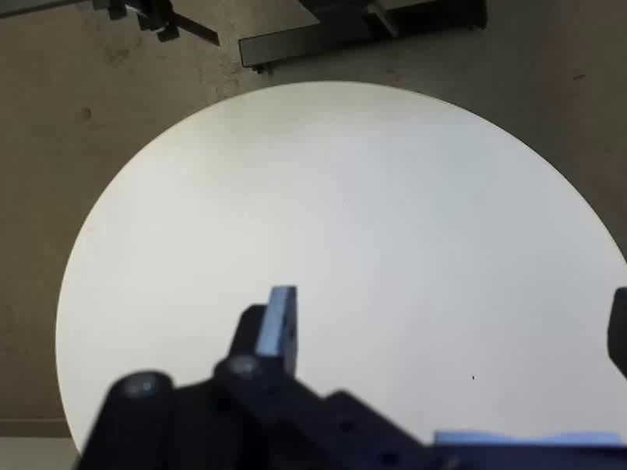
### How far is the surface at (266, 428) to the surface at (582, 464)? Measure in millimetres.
About 52mm apart.

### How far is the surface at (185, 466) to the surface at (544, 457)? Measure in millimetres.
About 67mm apart.

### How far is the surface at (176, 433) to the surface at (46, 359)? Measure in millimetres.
About 1993mm apart.

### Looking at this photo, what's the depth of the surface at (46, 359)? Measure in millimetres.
About 1883mm from the camera.

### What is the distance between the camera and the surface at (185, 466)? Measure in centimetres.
About 11.3cm.

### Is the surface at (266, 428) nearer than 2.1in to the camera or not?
no

